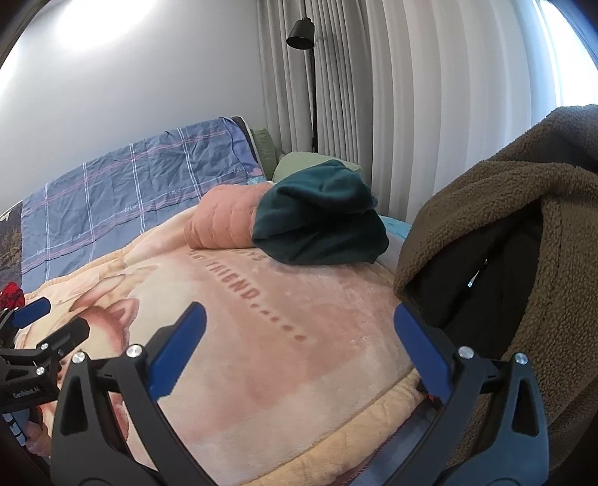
The z-distance from the camera to the brown fleece jacket located at (486, 209) is 0.163 m.
From the camera's viewpoint, the closer of the surface at (249, 362) and the surface at (184, 137) is the surface at (249, 362).
The surface at (387, 226) is at a depth of 0.563 m.
The range from the camera to the surface at (204, 132) is 1.146 m.
The surface at (316, 412) has a depth from the camera of 0.188 m.
In this image, the depth of the surface at (210, 241) is roughly 0.563 m.
